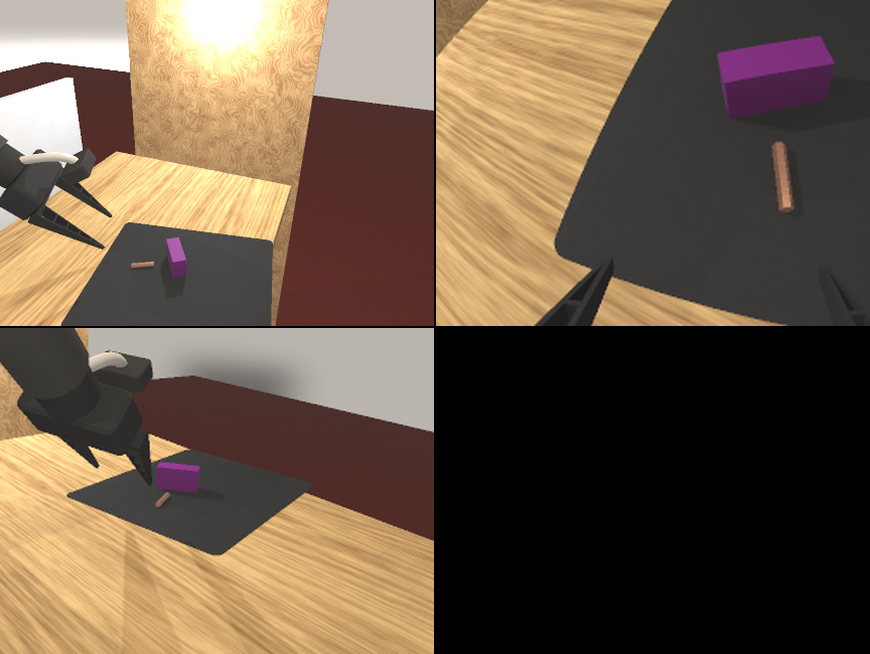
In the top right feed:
What's the spatial distance between the spot at (762, 197) and the block at pixel (776, 76) (millimeters)? 69 mm.
How much distance lies between the spot at (490, 37) and the spot at (517, 155), point to point (millimeters)? 179 mm.
The spot at (524, 62) vs the block at pixel (776, 76): is the first one farther from the camera? Write 1 for yes and 0 for no. 1
How much farther away does the spot at (517, 155) sit than the spot at (797, 142) (millimeters)? 55 mm.
